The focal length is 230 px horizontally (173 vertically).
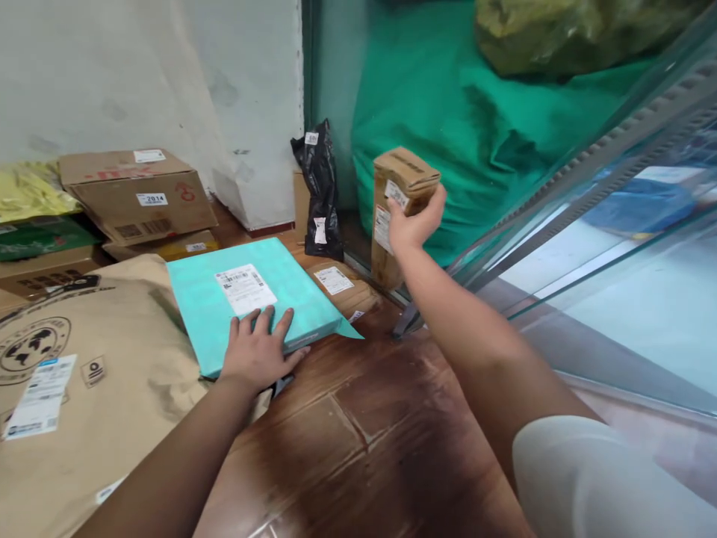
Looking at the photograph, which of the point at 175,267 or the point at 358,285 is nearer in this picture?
the point at 175,267

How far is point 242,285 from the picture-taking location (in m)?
0.43

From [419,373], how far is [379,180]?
2.088 feet

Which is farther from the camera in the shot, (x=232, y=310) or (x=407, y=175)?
(x=232, y=310)

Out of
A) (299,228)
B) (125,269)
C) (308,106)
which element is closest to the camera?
(125,269)

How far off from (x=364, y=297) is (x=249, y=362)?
1.276 feet

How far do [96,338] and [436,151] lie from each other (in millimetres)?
809

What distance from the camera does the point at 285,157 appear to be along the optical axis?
81.5 centimetres

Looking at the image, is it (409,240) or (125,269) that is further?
(125,269)

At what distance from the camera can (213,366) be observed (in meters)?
0.32

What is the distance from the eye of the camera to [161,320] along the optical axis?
0.40 metres

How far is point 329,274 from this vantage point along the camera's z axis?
701 millimetres

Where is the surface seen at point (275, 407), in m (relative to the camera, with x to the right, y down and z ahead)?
(-0.197, 0.432, 0.537)

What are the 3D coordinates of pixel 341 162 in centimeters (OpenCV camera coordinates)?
(-5.9, -47.7, 78.4)

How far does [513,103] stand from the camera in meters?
0.38

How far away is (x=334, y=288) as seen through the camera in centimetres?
65.6

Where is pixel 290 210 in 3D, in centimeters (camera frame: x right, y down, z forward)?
(-30.2, -34.4, 100.6)

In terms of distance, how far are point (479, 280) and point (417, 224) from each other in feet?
1.01

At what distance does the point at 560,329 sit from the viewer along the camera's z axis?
90.7 cm

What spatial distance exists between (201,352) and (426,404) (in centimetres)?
55.8

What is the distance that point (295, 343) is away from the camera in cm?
40.3

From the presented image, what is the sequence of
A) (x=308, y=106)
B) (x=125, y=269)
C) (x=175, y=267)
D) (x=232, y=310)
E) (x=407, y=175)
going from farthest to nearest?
(x=308, y=106), (x=125, y=269), (x=175, y=267), (x=232, y=310), (x=407, y=175)

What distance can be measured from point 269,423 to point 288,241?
2.631 ft
